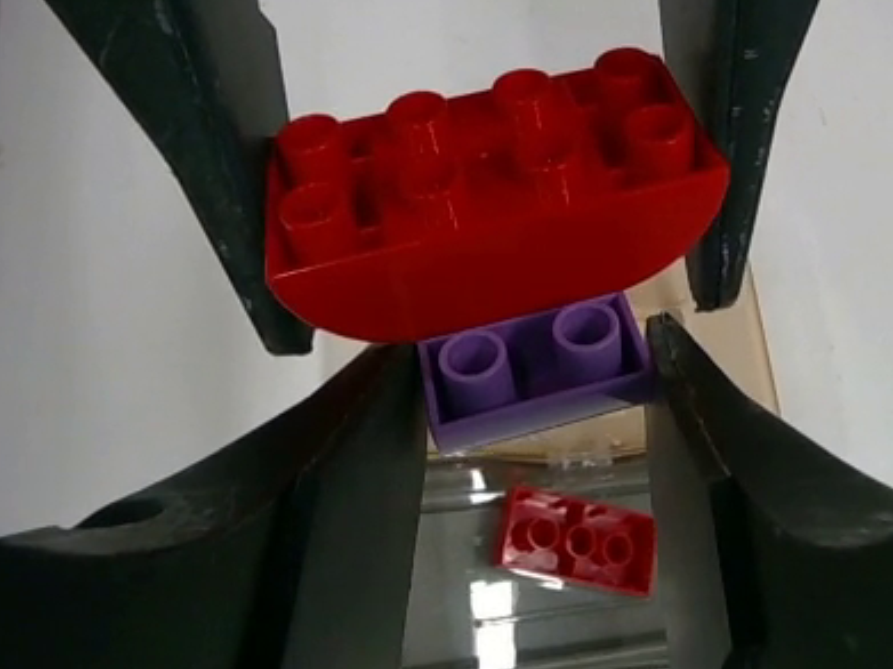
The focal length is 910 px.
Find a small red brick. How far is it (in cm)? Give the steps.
Pixel: (578, 537)
Endpoints: (571, 584), (587, 501)
Span in pixels = sqrt((587 - 571)^2 + (584 - 501)^2) = 85 px
Real span: about 3.3 cm
Distance from the camera = focal length * real span / span in pixels = 910 * 3.3 / 85 = 35.3 cm
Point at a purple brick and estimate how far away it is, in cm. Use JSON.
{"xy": [533, 366], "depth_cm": 13.2}
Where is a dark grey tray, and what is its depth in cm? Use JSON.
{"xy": [453, 640], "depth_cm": 35.7}
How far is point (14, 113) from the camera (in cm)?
39.0
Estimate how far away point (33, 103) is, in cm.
39.4
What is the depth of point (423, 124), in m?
0.130
